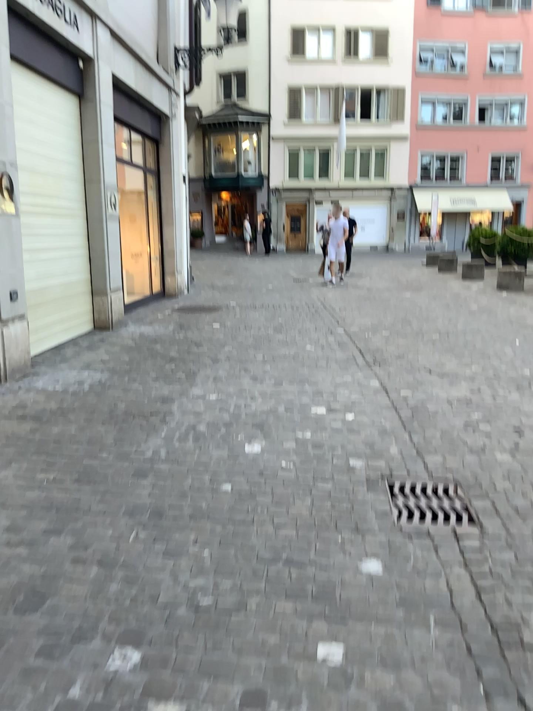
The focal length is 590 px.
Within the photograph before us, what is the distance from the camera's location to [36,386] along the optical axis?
4727 mm

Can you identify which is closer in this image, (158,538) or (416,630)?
(416,630)

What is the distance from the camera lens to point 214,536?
2545 millimetres

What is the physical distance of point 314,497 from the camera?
9.75 ft

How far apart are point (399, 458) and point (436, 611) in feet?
4.84

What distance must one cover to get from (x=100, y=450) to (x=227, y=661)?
1917 mm

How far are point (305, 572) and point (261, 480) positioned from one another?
90cm

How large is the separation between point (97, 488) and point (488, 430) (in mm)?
2521

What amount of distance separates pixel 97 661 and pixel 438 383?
3814 millimetres

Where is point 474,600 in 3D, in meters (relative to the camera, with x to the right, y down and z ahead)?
(0.76, 0.91, 2.13)

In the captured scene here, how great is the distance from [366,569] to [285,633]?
53 cm

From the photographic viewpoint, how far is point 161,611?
2.02 meters

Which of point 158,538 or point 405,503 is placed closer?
point 158,538

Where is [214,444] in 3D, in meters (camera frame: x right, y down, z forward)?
(-0.32, 0.59, 3.63)

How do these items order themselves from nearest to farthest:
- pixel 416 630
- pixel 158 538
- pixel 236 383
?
1. pixel 416 630
2. pixel 158 538
3. pixel 236 383

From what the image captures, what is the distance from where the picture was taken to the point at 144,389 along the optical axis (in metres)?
4.71

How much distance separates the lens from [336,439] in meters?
3.79

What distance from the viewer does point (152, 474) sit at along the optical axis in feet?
10.3

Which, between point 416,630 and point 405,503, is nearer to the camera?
point 416,630

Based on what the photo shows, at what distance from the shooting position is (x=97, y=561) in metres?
2.33

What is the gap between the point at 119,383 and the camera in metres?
4.83

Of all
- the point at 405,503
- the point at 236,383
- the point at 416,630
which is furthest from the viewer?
the point at 236,383

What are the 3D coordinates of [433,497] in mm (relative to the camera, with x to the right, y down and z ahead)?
(849, 757, 2988)
